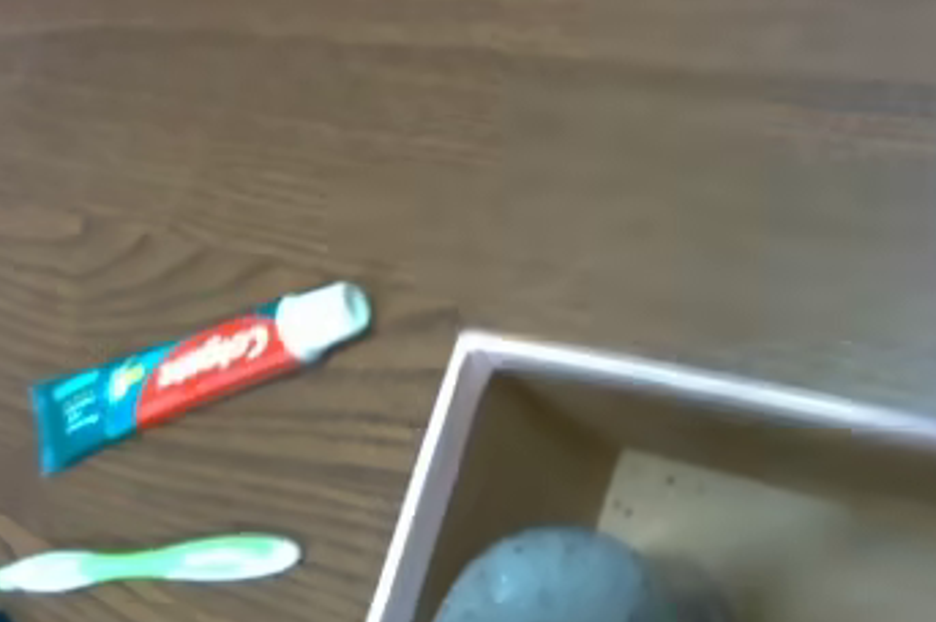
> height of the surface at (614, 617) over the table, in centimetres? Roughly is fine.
10
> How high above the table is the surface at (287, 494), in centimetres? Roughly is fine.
0
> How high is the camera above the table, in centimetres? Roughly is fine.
24
